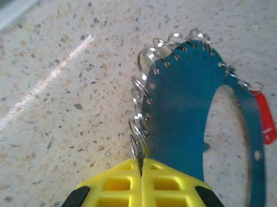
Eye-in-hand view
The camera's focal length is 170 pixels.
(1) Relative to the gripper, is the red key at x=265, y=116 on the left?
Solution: no
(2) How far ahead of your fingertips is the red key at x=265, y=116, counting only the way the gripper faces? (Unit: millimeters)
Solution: 62 mm
